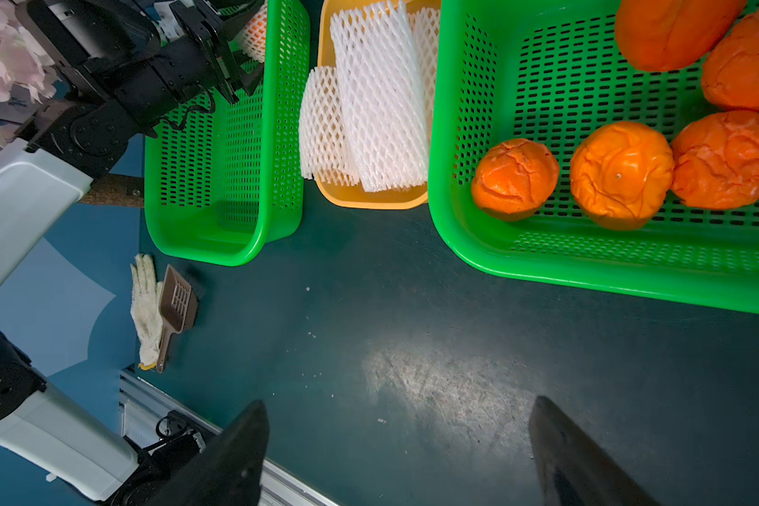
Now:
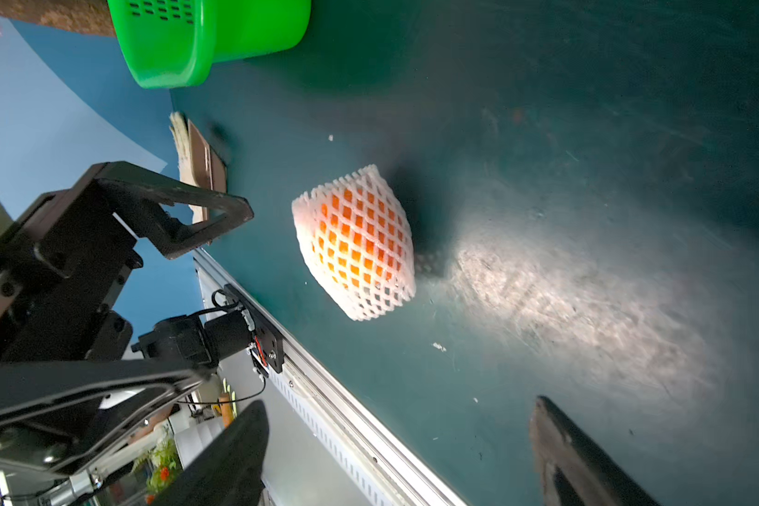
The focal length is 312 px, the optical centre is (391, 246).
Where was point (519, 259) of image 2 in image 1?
[421, 357]
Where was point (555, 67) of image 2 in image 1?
[426, 271]
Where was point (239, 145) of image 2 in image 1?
[214, 285]
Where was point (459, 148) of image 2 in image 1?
[387, 301]
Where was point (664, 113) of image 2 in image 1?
[465, 294]
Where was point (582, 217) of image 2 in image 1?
[444, 335]
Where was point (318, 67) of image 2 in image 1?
[300, 248]
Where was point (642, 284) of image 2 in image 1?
[470, 364]
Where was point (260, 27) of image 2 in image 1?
[272, 232]
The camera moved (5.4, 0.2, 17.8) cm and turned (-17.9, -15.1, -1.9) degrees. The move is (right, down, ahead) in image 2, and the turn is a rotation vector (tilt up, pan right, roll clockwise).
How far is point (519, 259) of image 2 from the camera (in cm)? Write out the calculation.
Same point in image 1: (421, 357)
Lens distortion: small
Corrected for the turn = (421, 357) rotated by (17.9, 15.1, 1.9) degrees = (502, 260)
Shift in x = 502 - 519 = -17 px
Pixels from centre = 502 - 391 = 111 px
Depth = (focal length * move right - pixels from centre * move ahead) / shift = (312 * 5.4 - 111 * 17.8) / (-17) = (1684.8 - 1975.8) / (-17) = -291 / (-17) = 17.1 cm
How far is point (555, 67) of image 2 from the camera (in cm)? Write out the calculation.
Same point in image 1: (426, 271)
Lens distortion: small, but non-square pixels can throw off triangulation
Depth: about 15.1 cm
